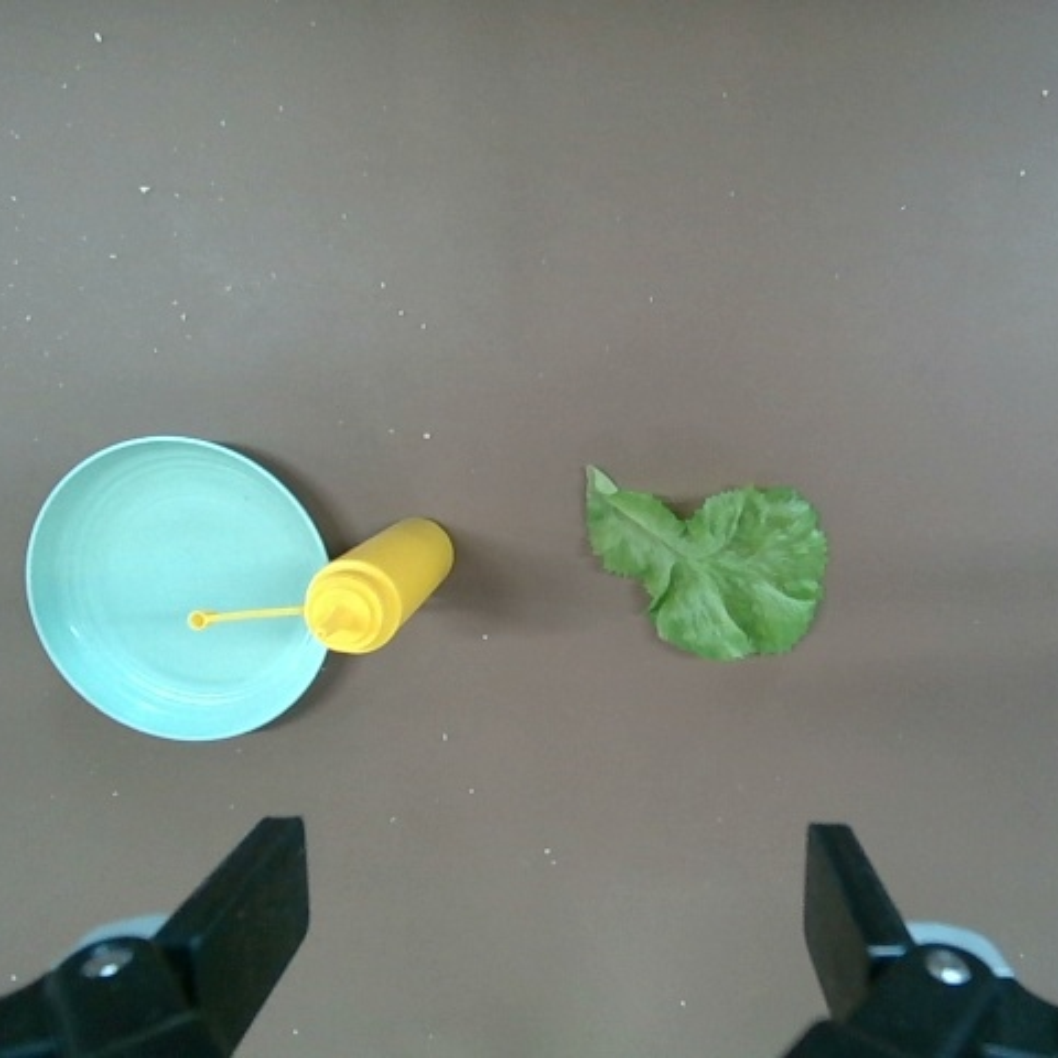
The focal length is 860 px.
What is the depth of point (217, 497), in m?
0.544
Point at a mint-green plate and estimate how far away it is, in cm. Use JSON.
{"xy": [166, 527], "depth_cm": 54.9}
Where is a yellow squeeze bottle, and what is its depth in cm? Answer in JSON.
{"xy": [373, 589], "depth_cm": 40.3}
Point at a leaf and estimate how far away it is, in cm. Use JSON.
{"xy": [730, 574], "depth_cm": 54.3}
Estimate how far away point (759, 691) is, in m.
0.565
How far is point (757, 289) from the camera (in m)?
0.521
